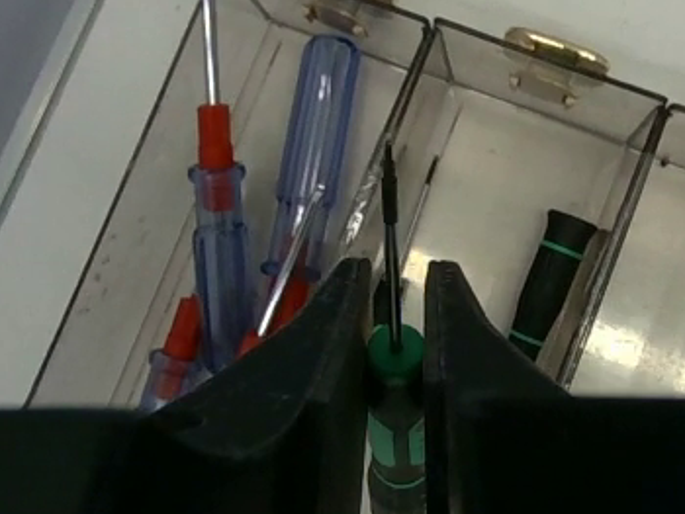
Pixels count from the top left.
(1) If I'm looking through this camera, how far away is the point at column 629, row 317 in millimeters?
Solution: Roughly 280 millimetres.
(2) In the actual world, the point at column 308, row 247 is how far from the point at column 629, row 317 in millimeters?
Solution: About 124 millimetres.
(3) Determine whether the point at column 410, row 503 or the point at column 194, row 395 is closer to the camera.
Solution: The point at column 194, row 395 is nearer the lens.
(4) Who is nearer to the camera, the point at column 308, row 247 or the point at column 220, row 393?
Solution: The point at column 220, row 393, it seems.
